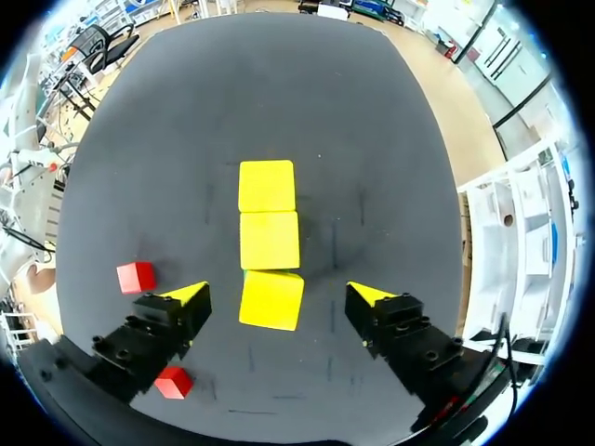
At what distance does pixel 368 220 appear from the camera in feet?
0.641

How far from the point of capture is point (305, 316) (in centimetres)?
17.3

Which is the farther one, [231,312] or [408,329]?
[231,312]

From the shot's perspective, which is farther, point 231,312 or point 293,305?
point 231,312

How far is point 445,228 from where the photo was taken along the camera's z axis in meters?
0.197

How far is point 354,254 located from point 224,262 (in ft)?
0.423

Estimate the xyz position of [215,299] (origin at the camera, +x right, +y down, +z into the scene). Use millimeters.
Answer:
(-69, 81, 172)

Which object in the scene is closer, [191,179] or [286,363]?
[286,363]

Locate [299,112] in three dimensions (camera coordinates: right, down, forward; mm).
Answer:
(18, -129, 220)

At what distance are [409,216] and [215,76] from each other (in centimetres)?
33.5

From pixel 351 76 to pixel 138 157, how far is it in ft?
1.103

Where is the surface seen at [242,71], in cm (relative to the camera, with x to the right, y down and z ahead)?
(-6.7, -22.4, 23.6)

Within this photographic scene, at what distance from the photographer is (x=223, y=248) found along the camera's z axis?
7.20 inches

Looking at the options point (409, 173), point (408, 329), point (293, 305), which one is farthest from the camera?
point (409, 173)

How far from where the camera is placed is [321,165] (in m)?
0.205

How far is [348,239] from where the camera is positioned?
19.0 centimetres

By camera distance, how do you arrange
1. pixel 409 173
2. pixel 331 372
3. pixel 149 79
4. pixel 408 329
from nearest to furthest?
pixel 408 329, pixel 331 372, pixel 409 173, pixel 149 79

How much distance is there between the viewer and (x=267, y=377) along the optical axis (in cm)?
15.6

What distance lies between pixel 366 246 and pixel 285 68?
0.277 metres

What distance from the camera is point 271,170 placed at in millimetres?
109

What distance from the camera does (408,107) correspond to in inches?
9.30

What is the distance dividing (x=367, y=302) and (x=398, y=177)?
185 millimetres

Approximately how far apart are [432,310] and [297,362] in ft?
0.580
